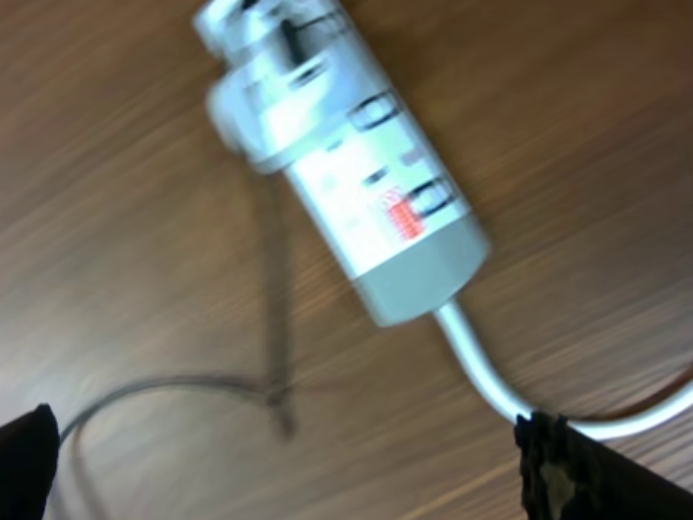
Give me the direct distance from pixel (x=358, y=142) to pixel (x=111, y=368). [centimeters] My estimate is 20.0 cm.
Give me the direct distance from pixel (x=152, y=379) to pixel (x=46, y=78). [centimeters] My estimate is 21.0 cm.
Give me the direct distance from pixel (x=195, y=464) to pixel (x=550, y=356). [centimeters] My estimate is 20.8 cm.
How far away does pixel (x=46, y=78) sit from the point where this was shot in centimeters? Somewhere near 29.8 cm.
Estimate the distance between the camera and pixel (x=152, y=379). [centimeters] Roughly 28.1 cm from the viewpoint.
For this image, determine the depth of pixel (x=358, y=142). [centimeters] Looks like 25.5 cm.
